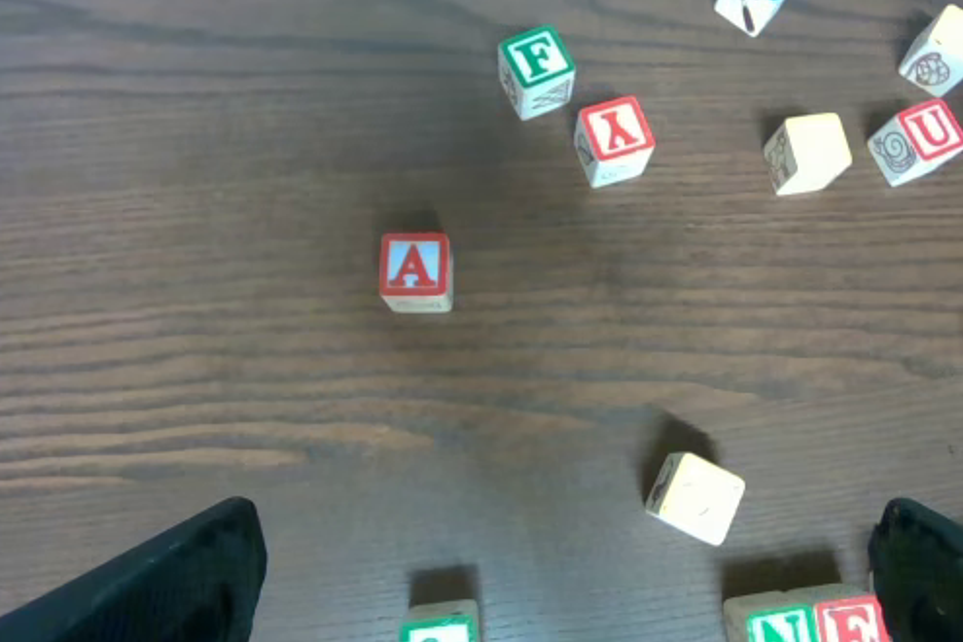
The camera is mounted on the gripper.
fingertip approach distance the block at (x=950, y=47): 30 centimeters
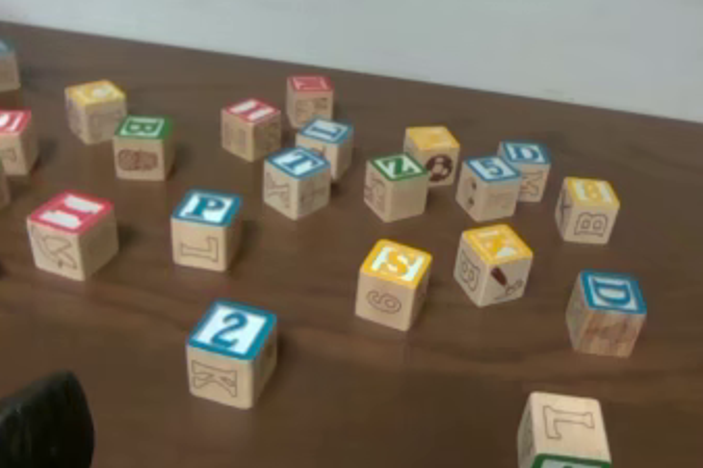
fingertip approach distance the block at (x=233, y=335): 16 centimeters
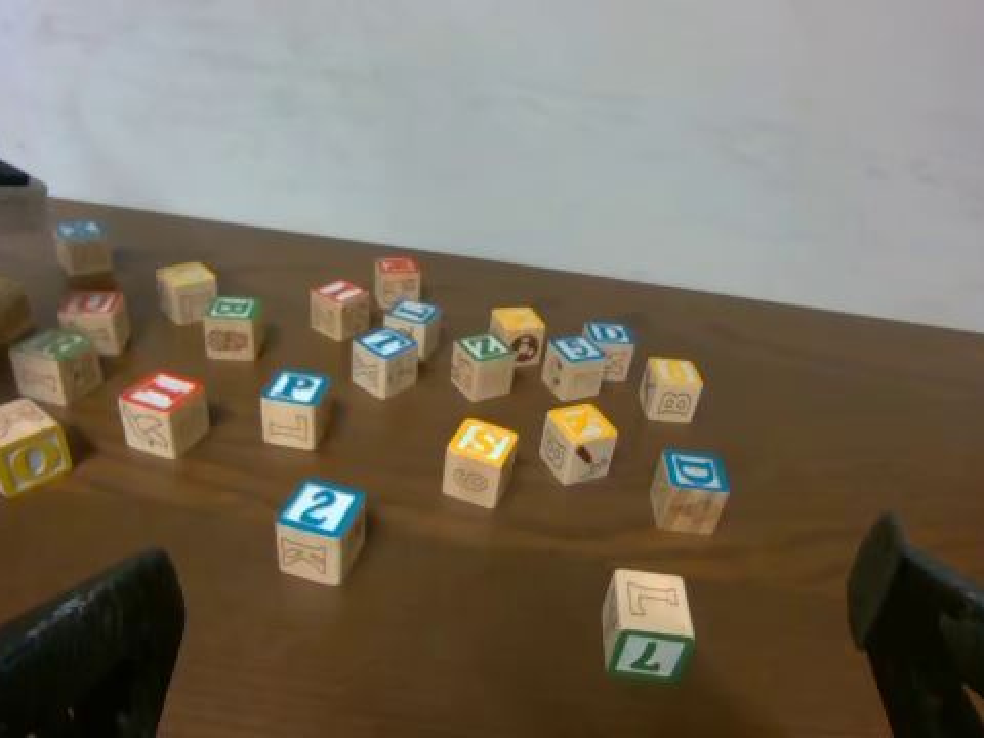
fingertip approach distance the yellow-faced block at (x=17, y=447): 18 centimeters
